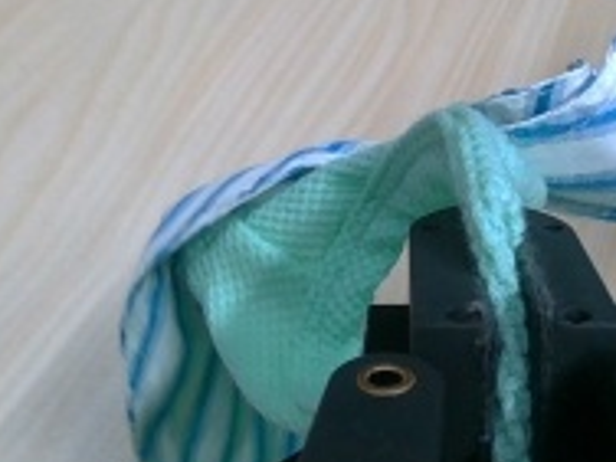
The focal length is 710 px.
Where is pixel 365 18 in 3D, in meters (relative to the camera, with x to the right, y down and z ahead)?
(0.029, -0.107, 0.354)

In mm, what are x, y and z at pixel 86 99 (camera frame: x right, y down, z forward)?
(-89, -54, 308)

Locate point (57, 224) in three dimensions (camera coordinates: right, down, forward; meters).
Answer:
(-0.089, -0.003, 0.273)

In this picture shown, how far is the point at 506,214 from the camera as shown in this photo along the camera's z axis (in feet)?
0.306

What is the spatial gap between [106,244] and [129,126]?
0.058 m

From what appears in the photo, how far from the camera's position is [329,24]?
13.73 inches

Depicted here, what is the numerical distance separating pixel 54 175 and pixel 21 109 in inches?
1.45

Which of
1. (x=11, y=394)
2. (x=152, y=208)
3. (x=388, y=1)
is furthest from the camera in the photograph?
(x=388, y=1)

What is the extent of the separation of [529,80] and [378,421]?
0.307 metres

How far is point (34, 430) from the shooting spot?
0.230 metres

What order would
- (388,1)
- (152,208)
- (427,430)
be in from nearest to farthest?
1. (427,430)
2. (152,208)
3. (388,1)

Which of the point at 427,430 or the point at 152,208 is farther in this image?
the point at 152,208

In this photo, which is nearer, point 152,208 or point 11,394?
point 11,394

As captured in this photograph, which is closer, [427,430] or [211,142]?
[427,430]

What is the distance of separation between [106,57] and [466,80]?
0.163m

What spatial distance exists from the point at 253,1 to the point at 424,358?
0.998ft

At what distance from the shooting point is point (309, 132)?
1.013 feet

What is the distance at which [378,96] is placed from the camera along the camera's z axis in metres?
0.324

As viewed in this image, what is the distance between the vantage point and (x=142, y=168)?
29.1cm

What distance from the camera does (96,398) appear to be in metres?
0.237

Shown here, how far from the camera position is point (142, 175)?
0.946ft

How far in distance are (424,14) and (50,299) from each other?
0.224 m

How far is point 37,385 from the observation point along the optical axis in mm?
239
